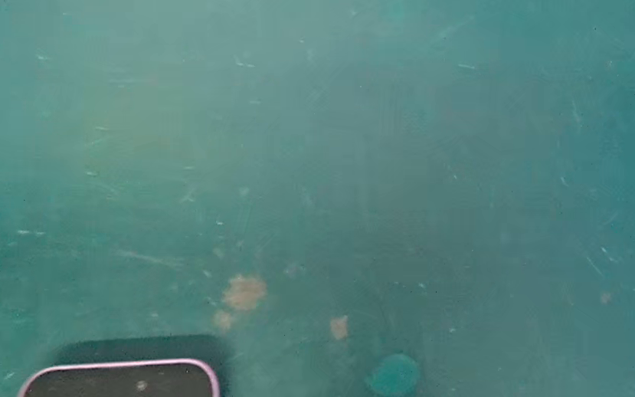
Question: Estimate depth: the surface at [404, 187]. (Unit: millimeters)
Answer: 227 millimeters.

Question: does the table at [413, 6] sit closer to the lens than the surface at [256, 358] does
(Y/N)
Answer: N.

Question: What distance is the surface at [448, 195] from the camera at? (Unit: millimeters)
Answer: 226 millimeters.

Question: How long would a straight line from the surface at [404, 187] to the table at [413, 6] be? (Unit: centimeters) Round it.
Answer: 9 centimeters.

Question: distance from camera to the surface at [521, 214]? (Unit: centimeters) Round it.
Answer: 22 centimeters.

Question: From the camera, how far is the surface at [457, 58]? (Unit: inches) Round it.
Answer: 10 inches.

